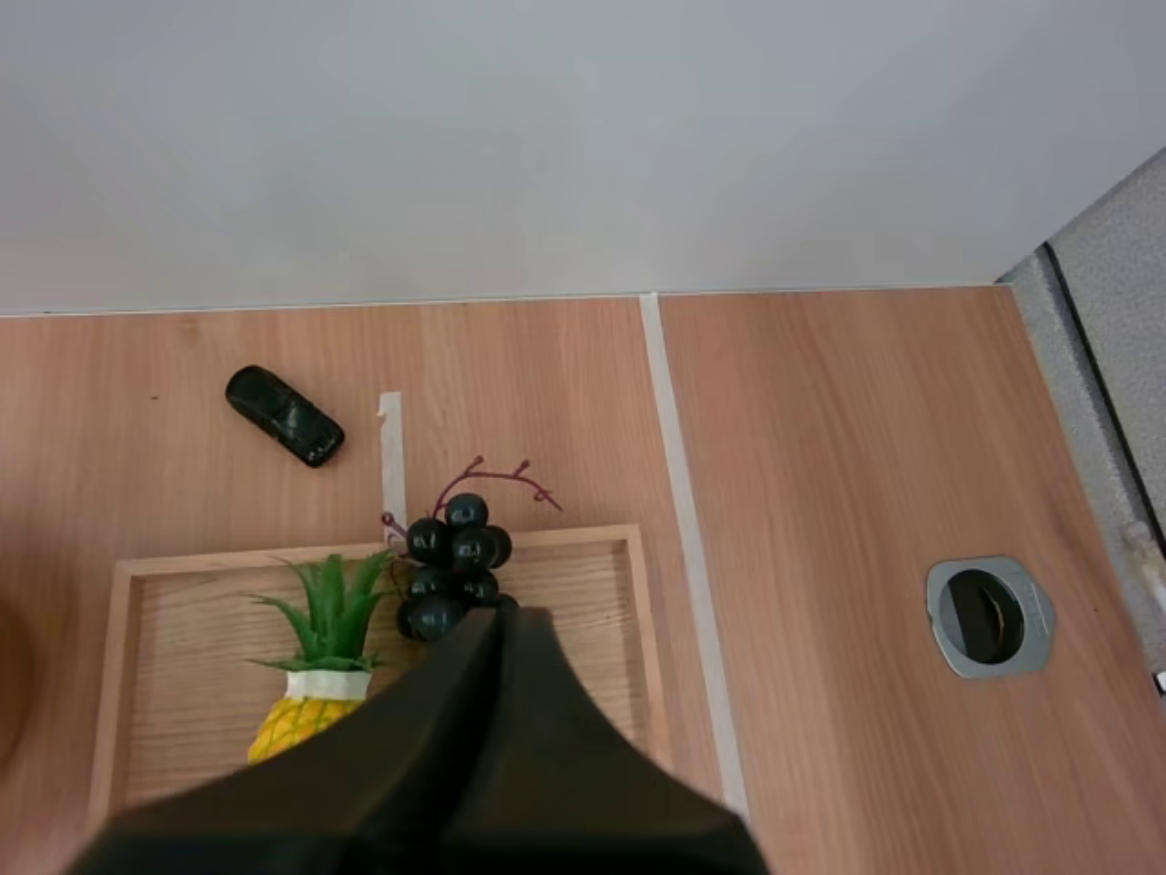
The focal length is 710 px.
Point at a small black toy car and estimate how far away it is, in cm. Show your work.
Pixel: (286, 418)
Endpoints: (234, 376), (335, 453)
Size in the image = √((335 − 234)² + (453 − 376)²) = 127 px
Physical size ≈ 6.9 cm
Distance from the camera = focal length × physical size ÷ size in the image = 710 × 6.9 ÷ 127 = 38.6 cm
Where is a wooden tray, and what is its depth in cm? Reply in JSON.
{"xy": [164, 618], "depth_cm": 34.8}
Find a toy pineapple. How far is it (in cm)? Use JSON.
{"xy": [310, 702], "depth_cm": 30.0}
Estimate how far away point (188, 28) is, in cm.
24.5
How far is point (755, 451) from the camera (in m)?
0.43
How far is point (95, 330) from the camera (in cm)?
40.0
